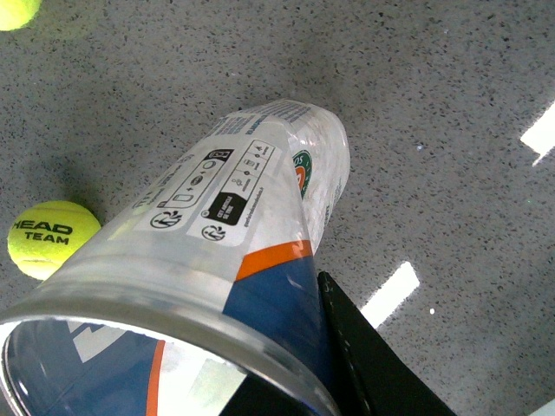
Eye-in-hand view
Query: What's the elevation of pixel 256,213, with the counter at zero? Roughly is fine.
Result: 190 mm
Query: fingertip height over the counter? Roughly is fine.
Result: 176 mm
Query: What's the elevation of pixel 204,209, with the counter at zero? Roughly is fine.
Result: 195 mm
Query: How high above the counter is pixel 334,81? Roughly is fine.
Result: 0 mm
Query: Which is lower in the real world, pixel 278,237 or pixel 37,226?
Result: pixel 37,226
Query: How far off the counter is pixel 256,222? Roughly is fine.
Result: 193 mm
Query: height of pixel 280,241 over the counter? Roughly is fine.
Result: 193 mm
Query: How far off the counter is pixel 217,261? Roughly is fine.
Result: 207 mm
